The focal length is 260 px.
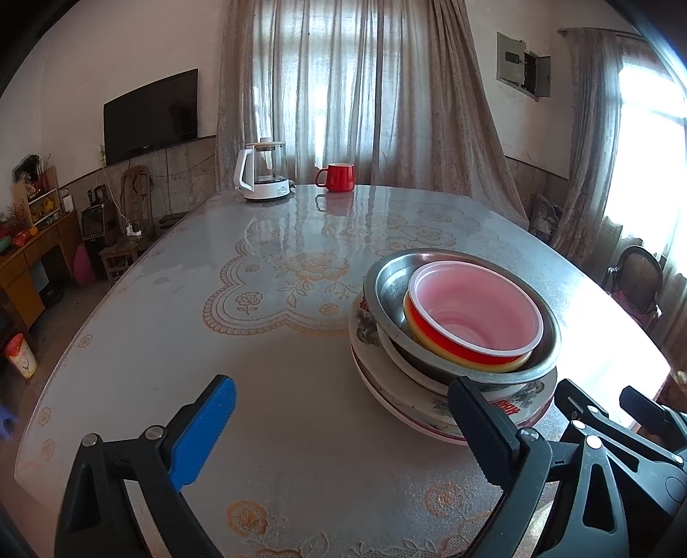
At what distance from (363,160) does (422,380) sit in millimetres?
1938

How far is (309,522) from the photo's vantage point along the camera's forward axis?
4.52 inches

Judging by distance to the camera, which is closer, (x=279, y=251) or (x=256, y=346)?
(x=256, y=346)

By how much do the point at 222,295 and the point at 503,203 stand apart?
2161mm

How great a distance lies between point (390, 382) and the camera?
6.49 inches

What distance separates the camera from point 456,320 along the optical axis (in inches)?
8.96

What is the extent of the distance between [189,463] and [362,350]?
0.465ft

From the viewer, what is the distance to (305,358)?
0.228 meters

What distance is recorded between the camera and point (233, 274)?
0.345 m

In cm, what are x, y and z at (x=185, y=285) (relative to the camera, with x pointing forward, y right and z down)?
(31.6, -21.2, -2.0)

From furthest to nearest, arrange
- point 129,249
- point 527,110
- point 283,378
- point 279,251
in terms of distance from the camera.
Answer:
point 527,110
point 129,249
point 279,251
point 283,378

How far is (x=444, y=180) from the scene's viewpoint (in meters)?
1.666

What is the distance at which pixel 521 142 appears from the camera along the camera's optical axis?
179.9 cm

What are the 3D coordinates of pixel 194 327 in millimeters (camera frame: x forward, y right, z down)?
(249, -156, 30)

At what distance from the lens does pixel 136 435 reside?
0.140m

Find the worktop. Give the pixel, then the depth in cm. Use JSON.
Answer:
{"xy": [301, 344], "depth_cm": 24.2}

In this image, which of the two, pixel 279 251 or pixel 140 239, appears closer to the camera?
pixel 279 251

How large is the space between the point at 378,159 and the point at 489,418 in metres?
1.990
